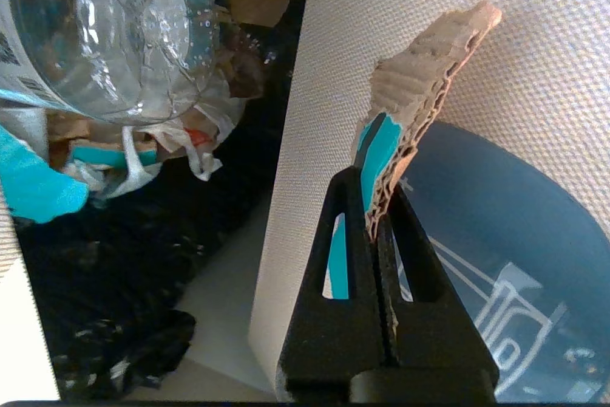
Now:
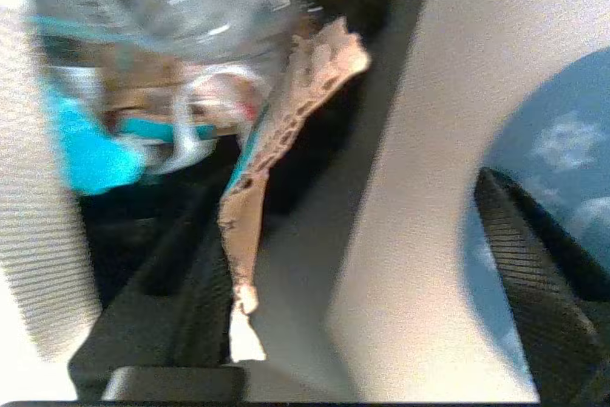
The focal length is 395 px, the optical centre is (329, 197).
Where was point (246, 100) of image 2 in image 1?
[195, 125]
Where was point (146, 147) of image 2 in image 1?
[93, 173]
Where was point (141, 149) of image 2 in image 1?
[88, 176]
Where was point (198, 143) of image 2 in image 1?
[144, 168]
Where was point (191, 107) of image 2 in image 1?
[139, 134]
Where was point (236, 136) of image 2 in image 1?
[185, 159]
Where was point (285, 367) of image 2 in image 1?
[221, 374]
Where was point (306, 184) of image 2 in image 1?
[251, 202]
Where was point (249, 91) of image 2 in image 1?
[198, 117]
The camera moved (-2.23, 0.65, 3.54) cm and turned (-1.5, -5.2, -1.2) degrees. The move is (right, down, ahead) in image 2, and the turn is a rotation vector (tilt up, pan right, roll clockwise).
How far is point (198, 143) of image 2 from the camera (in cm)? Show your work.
Match in image 1: (144, 168)
Lens distortion: small
Corrected for the turn = (144, 168) rotated by (1.5, 5.2, 1.2) degrees = (186, 155)
Parallax in x = 186 - 198 = -12 px
Pixels from centre = 186 - 329 = -143 px
Depth = (focal length * move right - pixels from centre * move ahead) / parallax = (395 * (-2.23) - (-143) * 3.54) / (-12) = (-880.85 - (-506.22)) / (-12) = -374.63 / (-12) = 31.2 cm
